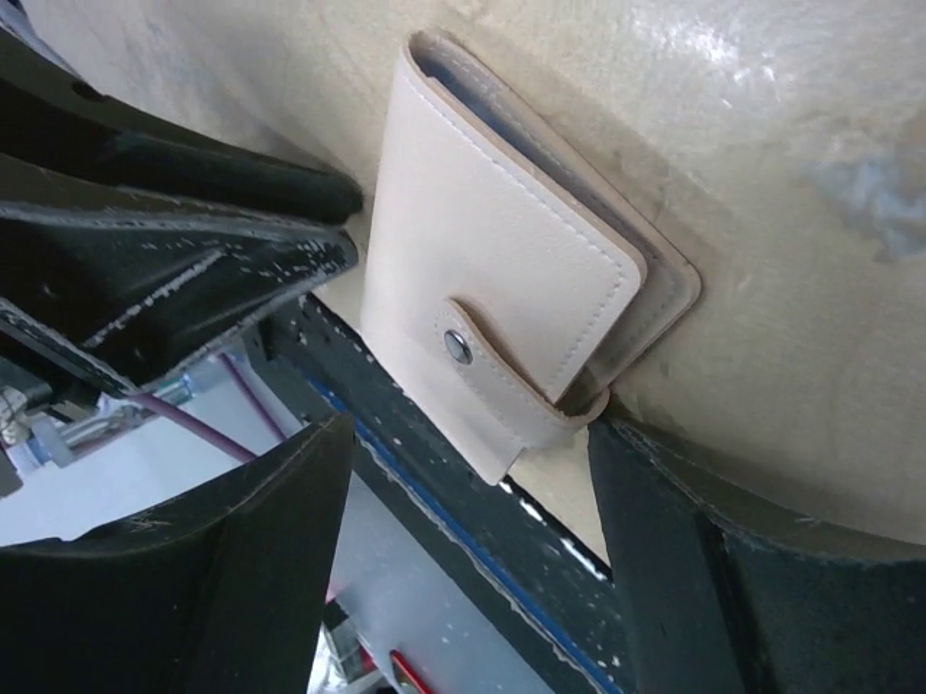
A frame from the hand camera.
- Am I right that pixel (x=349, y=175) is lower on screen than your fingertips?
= no
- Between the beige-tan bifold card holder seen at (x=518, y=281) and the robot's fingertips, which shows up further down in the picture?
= the robot's fingertips
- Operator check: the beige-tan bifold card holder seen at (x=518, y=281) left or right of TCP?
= right
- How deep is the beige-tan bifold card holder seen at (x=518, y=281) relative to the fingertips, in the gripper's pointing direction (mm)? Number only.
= 6
